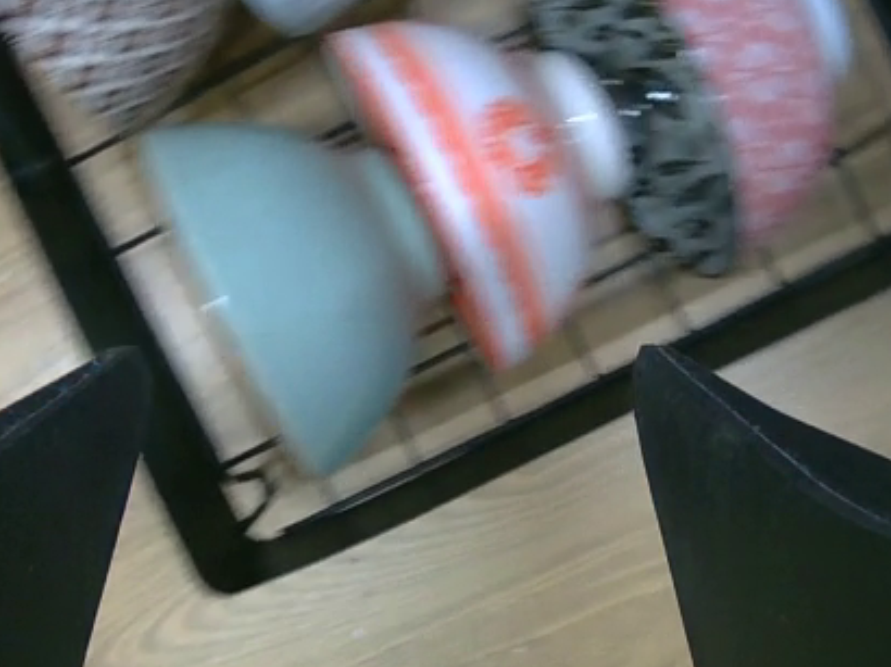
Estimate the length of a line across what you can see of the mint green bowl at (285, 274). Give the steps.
True span ≈ 9.1 cm
Opposite edges: (235, 125), (390, 409)
Span in the image = √((390 - 235)² + (409 - 125)²) = 324 px
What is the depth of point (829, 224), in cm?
31.1
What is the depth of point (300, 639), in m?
0.34
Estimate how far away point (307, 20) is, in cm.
25.3
